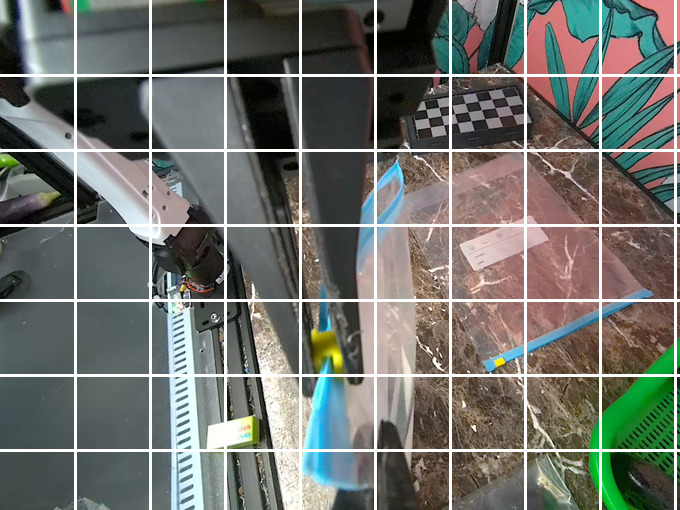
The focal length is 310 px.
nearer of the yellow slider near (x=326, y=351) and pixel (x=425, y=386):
the yellow slider near (x=326, y=351)
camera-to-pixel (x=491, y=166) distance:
58.0 centimeters
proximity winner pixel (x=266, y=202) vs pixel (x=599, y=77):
pixel (x=266, y=202)
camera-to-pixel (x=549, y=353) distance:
40.1 centimeters
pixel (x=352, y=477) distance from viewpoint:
7.2 centimeters
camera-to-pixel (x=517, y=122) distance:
57.7 centimeters
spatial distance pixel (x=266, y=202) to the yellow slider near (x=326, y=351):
4.0 centimeters
